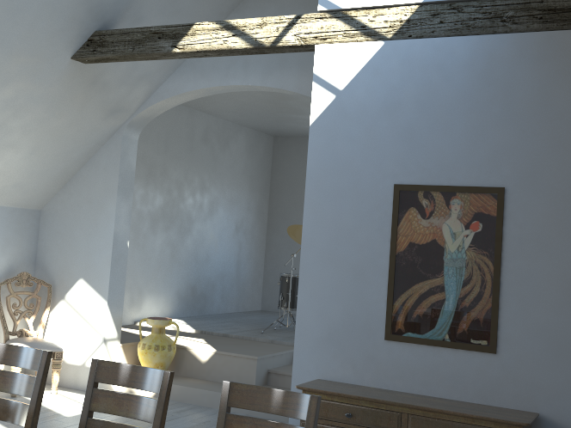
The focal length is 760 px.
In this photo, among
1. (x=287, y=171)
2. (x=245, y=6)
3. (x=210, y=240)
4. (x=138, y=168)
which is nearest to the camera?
(x=245, y=6)

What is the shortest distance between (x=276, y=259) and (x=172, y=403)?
543cm

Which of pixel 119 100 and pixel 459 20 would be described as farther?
pixel 119 100

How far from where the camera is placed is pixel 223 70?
24.2ft

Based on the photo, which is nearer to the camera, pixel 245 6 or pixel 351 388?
pixel 351 388

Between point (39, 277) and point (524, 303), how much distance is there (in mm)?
5419

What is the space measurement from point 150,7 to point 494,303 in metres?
3.91

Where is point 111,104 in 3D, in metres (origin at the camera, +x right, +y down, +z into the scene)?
(-1.71, -1.08, 7.47)

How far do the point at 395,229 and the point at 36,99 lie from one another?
11.7ft

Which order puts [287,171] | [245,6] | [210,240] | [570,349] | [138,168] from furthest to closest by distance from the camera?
[287,171], [210,240], [138,168], [245,6], [570,349]

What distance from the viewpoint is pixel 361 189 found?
17.3ft

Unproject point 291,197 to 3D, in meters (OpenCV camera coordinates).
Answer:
(0.11, -0.28, 12.72)

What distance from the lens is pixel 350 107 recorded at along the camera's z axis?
535cm

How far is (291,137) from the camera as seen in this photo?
12809mm

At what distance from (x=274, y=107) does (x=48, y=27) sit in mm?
4442

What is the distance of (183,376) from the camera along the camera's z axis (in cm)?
814

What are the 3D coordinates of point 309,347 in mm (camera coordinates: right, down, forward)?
(166, 934, 5366)

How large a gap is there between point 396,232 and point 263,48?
178 centimetres

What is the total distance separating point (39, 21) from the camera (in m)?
6.04

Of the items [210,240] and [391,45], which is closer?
[391,45]

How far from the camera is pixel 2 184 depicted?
7.52 m

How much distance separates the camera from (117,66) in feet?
23.1

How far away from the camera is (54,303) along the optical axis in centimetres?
811
